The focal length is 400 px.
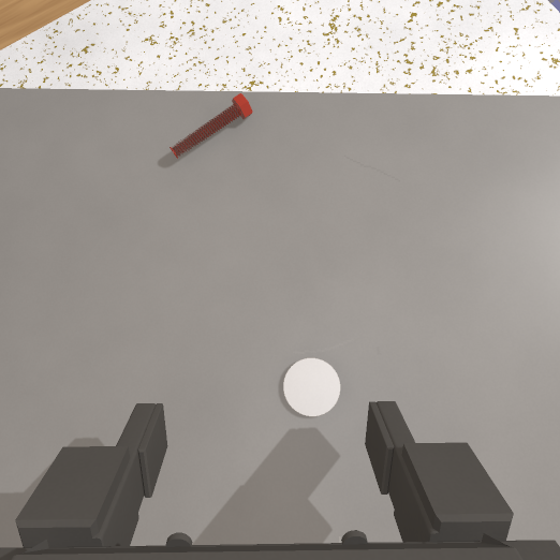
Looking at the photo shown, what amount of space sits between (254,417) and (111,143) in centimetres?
13.8

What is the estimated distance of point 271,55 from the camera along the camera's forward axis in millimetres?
188

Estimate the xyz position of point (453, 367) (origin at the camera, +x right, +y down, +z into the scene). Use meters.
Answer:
(0.064, 0.033, 0.151)

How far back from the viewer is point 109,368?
161mm

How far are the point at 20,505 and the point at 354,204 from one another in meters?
0.177

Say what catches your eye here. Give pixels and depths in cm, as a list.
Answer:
- coin (311,386): 15.1 cm
- bolt (215,124): 17.5 cm

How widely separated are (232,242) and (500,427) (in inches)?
4.82

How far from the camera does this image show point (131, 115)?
0.187m

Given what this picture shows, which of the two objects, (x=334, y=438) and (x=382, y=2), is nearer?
(x=334, y=438)

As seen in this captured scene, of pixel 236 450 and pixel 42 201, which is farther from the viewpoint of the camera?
pixel 42 201

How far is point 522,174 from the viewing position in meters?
0.165

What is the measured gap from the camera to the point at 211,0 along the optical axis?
0.650 ft

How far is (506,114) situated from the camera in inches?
6.76

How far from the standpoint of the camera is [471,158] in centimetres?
16.9

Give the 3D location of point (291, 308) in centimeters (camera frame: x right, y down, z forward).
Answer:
(0.4, 1.1, 16.1)

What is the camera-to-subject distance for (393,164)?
171 millimetres

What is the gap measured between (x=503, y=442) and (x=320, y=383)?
0.067 metres
